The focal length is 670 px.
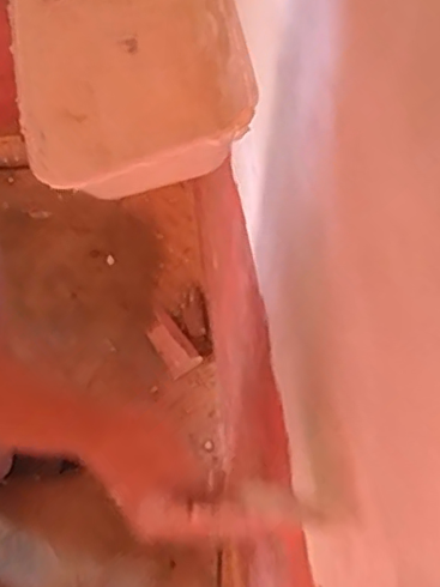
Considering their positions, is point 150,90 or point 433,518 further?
point 150,90

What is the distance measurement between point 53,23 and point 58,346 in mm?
985

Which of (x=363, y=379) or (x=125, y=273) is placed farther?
(x=125, y=273)

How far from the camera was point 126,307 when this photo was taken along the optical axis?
4.519ft

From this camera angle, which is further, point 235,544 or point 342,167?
point 235,544

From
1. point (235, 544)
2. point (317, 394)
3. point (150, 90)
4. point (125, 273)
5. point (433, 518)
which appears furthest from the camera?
point (125, 273)

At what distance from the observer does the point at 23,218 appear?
146.8 cm

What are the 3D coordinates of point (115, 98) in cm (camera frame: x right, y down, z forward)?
(-6.3, -11.7, 38.6)

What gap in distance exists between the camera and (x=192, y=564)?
1.13 meters

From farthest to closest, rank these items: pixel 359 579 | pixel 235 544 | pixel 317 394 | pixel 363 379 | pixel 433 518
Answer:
pixel 235 544 > pixel 317 394 > pixel 359 579 > pixel 363 379 > pixel 433 518

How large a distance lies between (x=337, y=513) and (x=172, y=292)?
0.89 m

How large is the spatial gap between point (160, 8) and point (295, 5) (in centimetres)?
13.9

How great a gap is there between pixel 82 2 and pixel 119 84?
0.06m

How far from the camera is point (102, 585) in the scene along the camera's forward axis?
110.7 centimetres

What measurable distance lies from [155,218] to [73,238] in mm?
188

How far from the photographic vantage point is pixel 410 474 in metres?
0.38

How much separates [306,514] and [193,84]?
0.41 meters

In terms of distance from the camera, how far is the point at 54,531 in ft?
3.69

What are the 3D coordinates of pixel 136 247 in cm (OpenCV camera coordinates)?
(-18.5, -10.4, 144.1)

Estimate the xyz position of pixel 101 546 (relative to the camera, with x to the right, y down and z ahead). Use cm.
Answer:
(-20.0, 41.8, 112.9)

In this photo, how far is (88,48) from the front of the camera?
0.40 meters

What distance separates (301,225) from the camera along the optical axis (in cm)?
57.5

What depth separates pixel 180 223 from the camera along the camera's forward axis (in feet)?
4.80
